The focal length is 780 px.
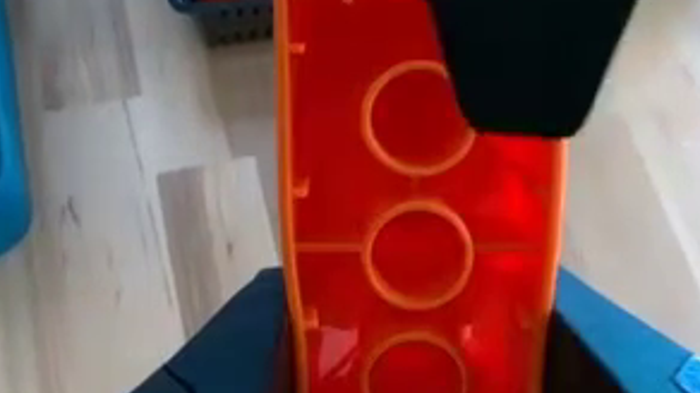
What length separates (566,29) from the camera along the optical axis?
0.224ft

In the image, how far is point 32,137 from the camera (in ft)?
1.10

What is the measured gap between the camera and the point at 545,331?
0.09 meters

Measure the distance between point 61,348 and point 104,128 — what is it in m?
0.10

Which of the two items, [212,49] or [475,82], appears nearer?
[475,82]

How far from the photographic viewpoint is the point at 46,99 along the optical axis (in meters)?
0.34

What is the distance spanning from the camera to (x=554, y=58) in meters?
0.07

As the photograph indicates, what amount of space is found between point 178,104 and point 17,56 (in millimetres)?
78

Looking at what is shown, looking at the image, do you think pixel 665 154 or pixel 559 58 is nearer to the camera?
pixel 559 58

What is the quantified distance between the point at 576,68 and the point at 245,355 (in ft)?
0.14

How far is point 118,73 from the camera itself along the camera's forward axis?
353 millimetres

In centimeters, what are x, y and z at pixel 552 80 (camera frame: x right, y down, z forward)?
(1.9, -1.1, 7.3)

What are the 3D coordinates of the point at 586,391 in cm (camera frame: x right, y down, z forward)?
(2.3, 1.9, 7.7)

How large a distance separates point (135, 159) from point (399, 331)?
0.27 metres

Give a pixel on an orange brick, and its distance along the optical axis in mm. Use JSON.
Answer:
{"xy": [413, 286], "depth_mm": 92}

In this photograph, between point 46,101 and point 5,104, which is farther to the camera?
point 46,101

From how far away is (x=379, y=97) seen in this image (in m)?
0.09

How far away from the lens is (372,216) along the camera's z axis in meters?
0.09
